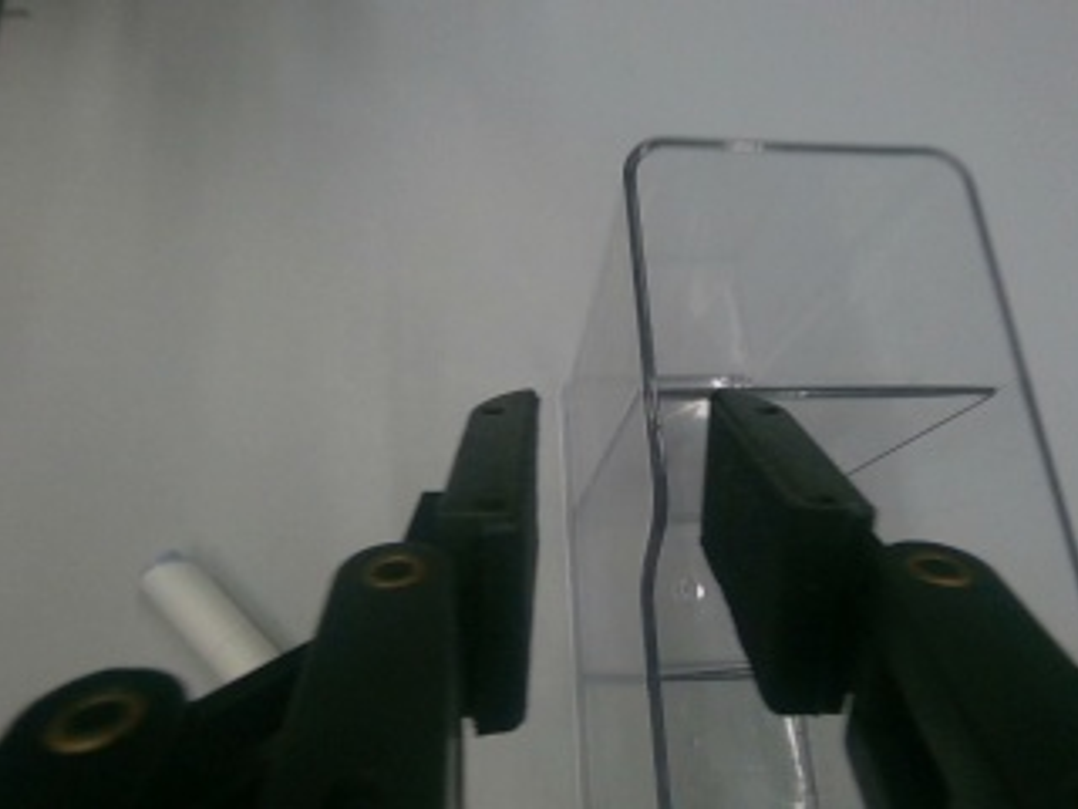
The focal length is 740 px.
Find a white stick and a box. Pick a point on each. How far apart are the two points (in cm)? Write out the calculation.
White stick: pixel (207, 615), depth ~ 17.5 cm
Box: pixel (806, 288), depth ~ 23.9 cm
Difference in the image plane ~ 18.9 cm
Depth difference = 23.9 - 17.5 = 6.4 cm
Straight-line distance = sqrt(difference in the image plane**2 + depth difference**2) = sqrt(18.9**2 + 6.4**2) = 20.0 cm
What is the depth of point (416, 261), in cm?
22.6
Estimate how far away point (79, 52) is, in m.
0.239
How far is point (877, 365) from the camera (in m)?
0.231
